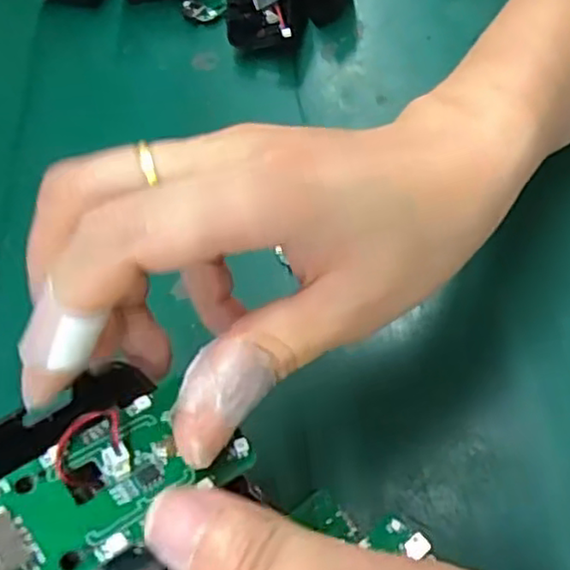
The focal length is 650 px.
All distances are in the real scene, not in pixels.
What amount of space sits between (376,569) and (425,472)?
118 millimetres

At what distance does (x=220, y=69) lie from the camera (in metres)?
0.381

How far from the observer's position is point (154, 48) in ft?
1.292

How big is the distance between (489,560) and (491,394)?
0.195 ft

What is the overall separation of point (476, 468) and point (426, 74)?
0.215 metres

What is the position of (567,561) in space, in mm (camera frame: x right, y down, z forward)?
(101, 97, 233)

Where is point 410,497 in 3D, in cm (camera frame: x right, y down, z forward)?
(4.9, 7.9, 25.7)

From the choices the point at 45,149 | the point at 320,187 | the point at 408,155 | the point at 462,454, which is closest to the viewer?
the point at 320,187

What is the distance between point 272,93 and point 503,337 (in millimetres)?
192

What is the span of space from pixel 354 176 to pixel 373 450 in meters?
0.139

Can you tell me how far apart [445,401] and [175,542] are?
0.141m

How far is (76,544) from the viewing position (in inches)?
6.37

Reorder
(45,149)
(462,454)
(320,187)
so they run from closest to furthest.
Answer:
(320,187) < (462,454) < (45,149)

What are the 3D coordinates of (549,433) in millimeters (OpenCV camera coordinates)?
(106, 59, 257)

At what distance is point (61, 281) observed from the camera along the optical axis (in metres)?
0.153

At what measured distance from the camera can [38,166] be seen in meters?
0.376

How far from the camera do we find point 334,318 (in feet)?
0.574

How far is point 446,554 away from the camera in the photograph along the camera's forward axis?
0.243 metres

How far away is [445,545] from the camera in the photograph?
0.245m

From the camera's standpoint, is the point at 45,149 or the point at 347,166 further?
the point at 45,149

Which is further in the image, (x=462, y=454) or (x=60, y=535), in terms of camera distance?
(x=462, y=454)

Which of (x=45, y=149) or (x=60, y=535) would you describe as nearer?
(x=60, y=535)

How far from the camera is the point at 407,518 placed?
0.831 feet
